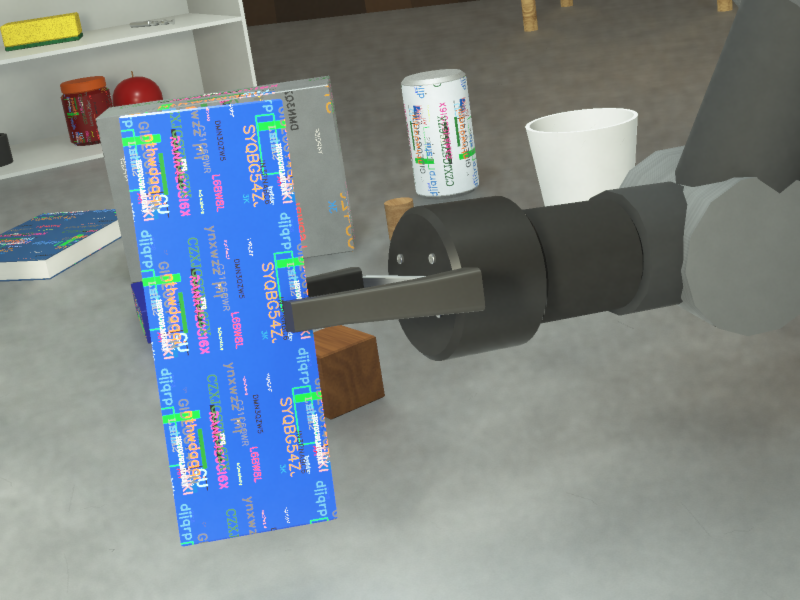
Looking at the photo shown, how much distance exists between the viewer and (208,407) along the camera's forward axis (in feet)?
1.702

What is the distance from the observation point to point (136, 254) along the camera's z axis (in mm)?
1105

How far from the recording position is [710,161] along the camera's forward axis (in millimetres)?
631

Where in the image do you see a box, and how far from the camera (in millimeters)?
[228,319], 518 millimeters

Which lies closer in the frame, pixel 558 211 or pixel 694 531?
pixel 694 531

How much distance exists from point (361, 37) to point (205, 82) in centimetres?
80.7

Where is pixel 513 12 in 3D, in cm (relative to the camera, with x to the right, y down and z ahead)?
(26.3, -66.7, 284.4)

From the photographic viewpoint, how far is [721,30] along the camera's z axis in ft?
6.892

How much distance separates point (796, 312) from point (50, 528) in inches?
16.46

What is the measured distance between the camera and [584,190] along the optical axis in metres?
0.978

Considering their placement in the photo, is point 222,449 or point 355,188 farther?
point 355,188

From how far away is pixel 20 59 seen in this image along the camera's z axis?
1687 mm

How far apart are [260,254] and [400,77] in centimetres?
162.9

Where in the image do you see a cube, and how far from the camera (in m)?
[347, 369], 0.756 m

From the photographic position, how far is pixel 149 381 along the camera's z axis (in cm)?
86.5

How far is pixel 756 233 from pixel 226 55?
4.636 ft

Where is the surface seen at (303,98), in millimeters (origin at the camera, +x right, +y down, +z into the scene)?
(-84, -175, 1066)

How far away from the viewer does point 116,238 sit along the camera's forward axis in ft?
4.196

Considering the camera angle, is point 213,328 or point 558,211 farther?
point 558,211
